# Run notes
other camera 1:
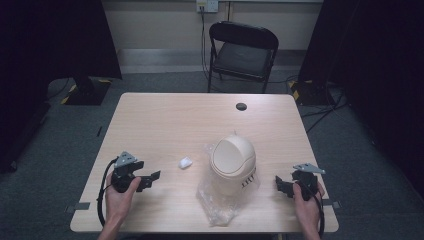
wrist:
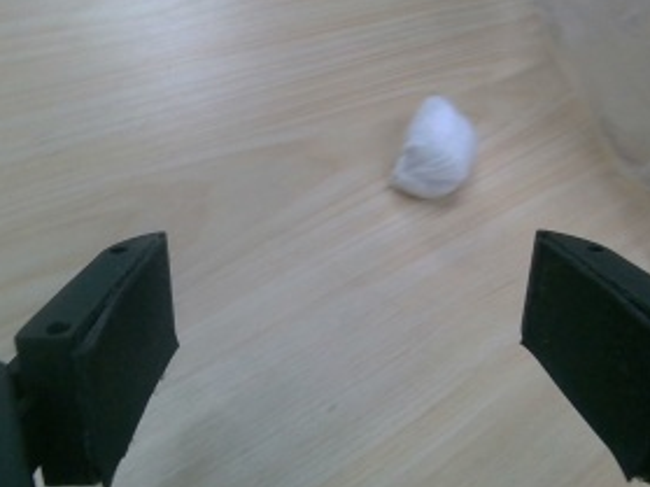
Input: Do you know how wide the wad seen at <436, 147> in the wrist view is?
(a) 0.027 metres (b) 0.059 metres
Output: (a) 0.027 metres
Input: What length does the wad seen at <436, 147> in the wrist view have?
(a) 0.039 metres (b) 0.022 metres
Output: (a) 0.039 metres
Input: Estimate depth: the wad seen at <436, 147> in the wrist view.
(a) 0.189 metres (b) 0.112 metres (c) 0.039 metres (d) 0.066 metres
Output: (a) 0.189 metres
